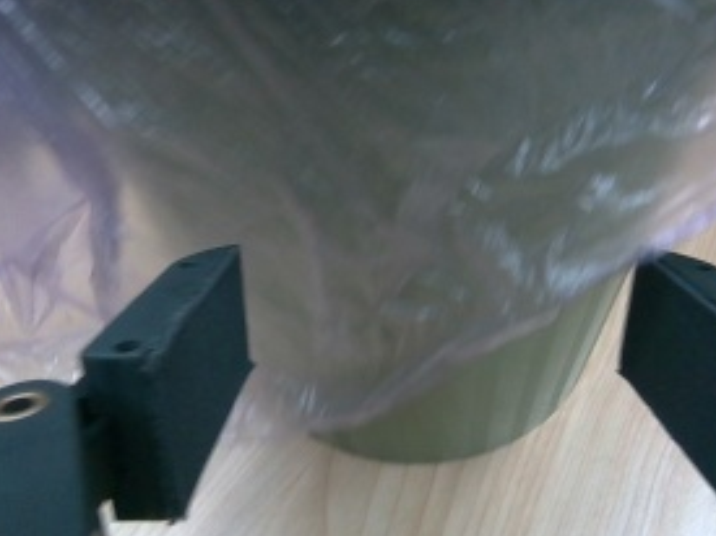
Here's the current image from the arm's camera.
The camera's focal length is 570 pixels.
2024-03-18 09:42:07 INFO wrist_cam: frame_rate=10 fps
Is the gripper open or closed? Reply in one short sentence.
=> The gripper is open, with its jaws spread wide apart.
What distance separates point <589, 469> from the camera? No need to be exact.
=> 21cm
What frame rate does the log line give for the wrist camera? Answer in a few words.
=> 10 fps
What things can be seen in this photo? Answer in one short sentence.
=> A green bin with a clear, purplish plastic bag over it stands on a light wood surface, between two dark gripper jaws.
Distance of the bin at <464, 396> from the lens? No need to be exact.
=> 18cm
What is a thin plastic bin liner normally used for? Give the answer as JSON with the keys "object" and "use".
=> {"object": "plastic bin liner", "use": "lining a bin to hold rubbish and keep the bin clean"}
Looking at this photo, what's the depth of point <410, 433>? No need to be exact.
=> 20cm
